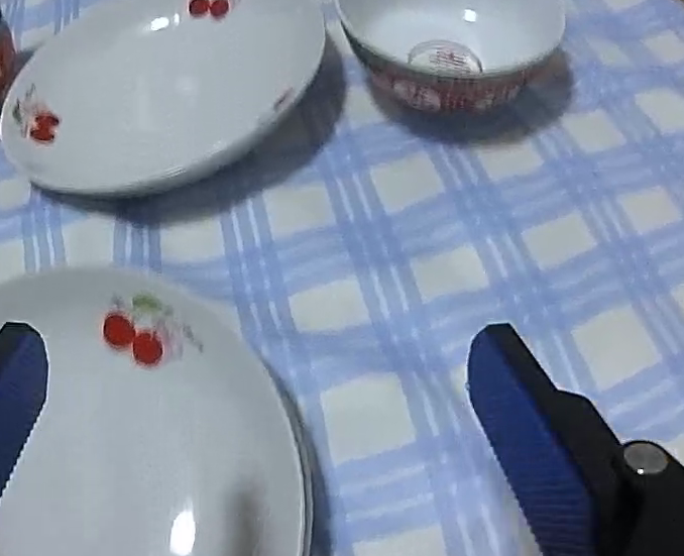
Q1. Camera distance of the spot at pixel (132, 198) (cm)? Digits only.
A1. 28.5

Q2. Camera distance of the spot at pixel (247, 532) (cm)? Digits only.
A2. 19.2

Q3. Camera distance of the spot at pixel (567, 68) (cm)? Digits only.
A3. 31.4

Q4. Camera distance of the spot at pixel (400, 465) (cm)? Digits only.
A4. 20.1

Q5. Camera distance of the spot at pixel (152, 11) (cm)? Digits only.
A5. 35.8

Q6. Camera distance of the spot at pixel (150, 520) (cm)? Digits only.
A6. 20.4

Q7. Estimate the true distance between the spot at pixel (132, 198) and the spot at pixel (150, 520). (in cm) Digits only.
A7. 15.4

